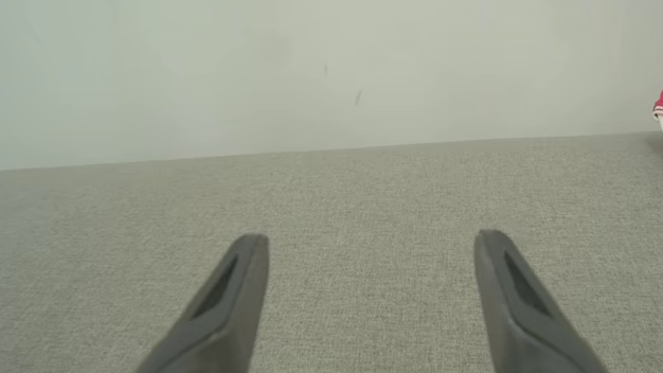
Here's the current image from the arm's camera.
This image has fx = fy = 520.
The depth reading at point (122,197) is 42.1 centimeters.
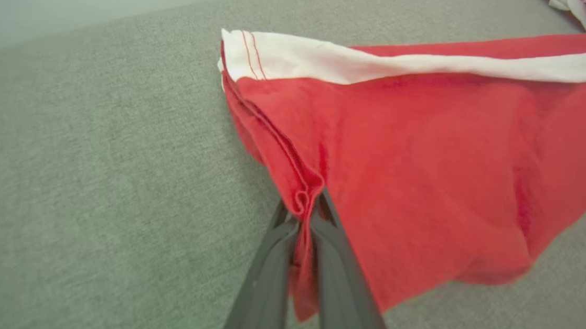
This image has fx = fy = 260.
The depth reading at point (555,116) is 17.2 centimeters.
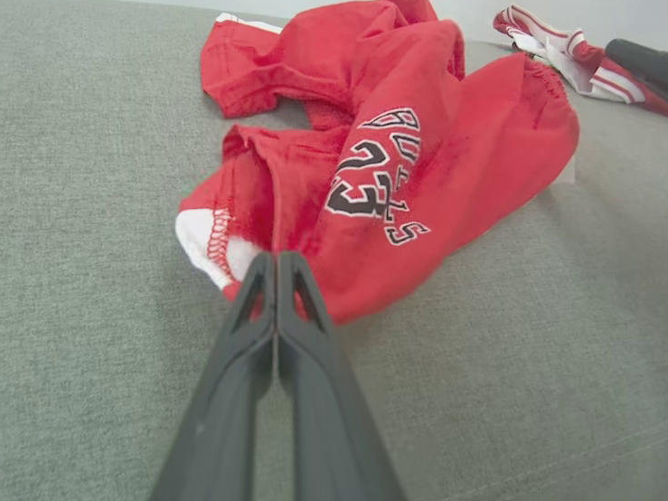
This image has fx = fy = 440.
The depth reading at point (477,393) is 20.1 centimeters.
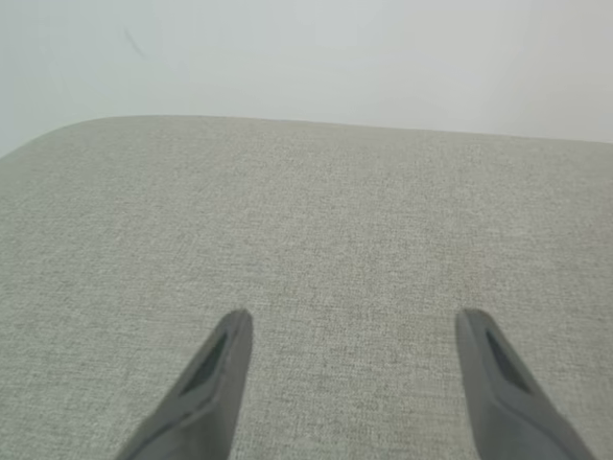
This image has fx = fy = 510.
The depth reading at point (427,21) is 57.6 centimeters.
